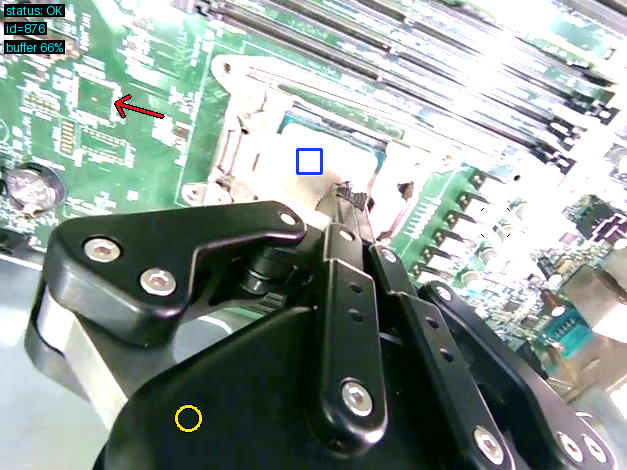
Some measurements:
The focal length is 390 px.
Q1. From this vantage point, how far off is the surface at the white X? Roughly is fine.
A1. 17 centimeters

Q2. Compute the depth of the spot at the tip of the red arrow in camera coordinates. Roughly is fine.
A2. 15 centimeters

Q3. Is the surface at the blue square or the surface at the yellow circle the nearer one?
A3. The surface at the yellow circle

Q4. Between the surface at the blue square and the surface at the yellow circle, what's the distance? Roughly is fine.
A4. 11 centimeters

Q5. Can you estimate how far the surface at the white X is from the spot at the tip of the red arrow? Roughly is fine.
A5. 17 centimeters

